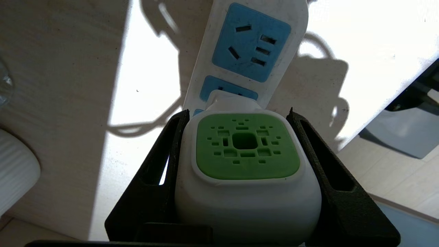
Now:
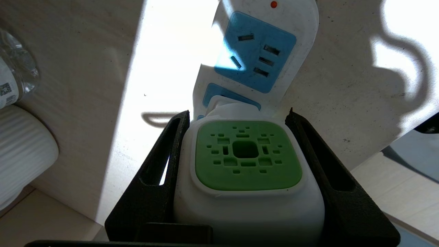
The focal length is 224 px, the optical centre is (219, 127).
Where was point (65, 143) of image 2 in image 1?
[48, 158]
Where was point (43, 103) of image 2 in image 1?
[19, 116]
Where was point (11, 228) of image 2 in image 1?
out of view
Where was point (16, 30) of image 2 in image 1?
out of view
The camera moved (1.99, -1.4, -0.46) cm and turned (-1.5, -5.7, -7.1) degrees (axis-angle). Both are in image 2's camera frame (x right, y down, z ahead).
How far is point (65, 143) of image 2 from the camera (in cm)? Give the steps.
In image 1: (48, 158)
Lens distortion: small
Without the rotation = (48, 158) rotated by (1.5, 5.7, 7.1) degrees = (79, 132)
Shift in x = 79 − 65 = 14 px
Pixels from centre = 79 − 219 = -140 px
Depth = (focal length × move right − pixels from centre × move ahead) / shift = (224 × 1.99 − (-140) × (-0.46)) / 14 = (445.76 − 64.4) / 14 = 381.36 / 14 = 27.2 cm
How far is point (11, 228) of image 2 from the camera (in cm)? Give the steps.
In image 1: out of view, so can't triangulate
Depth by eye ≈ 32.6 cm
